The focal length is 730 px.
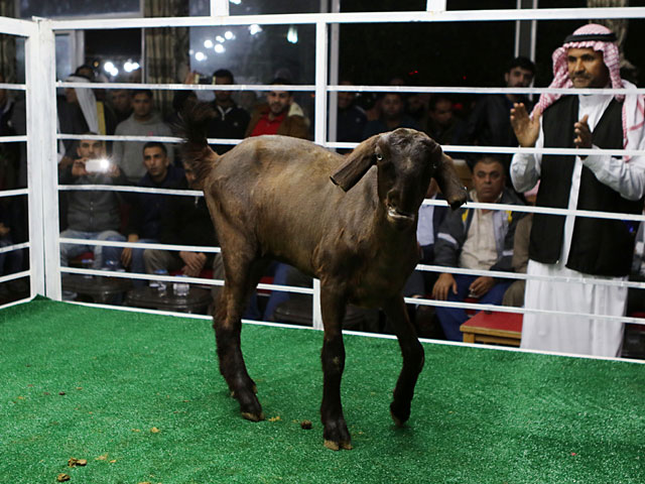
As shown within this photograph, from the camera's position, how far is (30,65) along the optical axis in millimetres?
4988

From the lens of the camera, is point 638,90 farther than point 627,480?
Yes

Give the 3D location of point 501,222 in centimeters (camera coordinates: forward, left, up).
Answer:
(520, -128, 14)

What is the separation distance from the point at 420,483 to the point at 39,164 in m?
3.66

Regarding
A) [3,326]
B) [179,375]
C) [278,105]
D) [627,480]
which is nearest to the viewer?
[627,480]

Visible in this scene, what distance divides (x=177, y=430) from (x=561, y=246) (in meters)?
2.65

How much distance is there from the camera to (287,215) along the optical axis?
10.6 feet

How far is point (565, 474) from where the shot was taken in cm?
279

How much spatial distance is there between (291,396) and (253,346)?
826 mm

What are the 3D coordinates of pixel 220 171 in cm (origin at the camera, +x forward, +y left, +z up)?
(347, 49, 34)

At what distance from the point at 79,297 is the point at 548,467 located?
438 cm

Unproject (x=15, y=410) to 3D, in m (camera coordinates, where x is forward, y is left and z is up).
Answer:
(3.29, 1.39, -0.77)

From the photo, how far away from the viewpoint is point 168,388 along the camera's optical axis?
361 cm

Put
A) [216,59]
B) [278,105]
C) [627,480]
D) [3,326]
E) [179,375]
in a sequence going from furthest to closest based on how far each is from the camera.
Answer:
[216,59] > [278,105] > [3,326] > [179,375] > [627,480]

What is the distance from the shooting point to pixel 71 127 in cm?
673

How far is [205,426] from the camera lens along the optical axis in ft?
10.4

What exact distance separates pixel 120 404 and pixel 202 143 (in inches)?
51.7

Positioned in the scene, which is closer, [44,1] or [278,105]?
[278,105]

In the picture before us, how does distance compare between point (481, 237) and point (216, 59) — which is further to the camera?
point (216, 59)

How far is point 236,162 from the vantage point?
344cm

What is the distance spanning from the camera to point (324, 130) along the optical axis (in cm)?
448

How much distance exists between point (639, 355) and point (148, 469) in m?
3.61

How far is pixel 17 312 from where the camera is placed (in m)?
4.88
